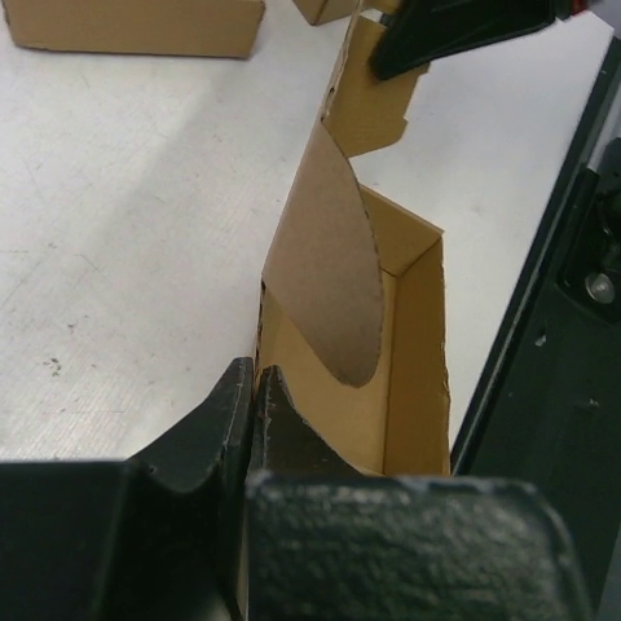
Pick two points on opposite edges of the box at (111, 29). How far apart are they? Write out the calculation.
Real span ≈ 17.7 cm
Edges: (9, 29), (258, 29)
Span in the image = 258 − 9 = 249 px
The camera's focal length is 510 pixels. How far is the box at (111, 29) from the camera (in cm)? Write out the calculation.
Distance = focal length × real span / span in the image = 510 × 17.7 / 249 = 36.3 cm
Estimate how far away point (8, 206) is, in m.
0.33
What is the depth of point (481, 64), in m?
0.49
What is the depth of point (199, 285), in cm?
35.5
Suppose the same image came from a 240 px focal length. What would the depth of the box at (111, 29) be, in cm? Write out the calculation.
Distance = focal length × real span / span in the image = 240 × 17.7 / 249 = 17.1 cm
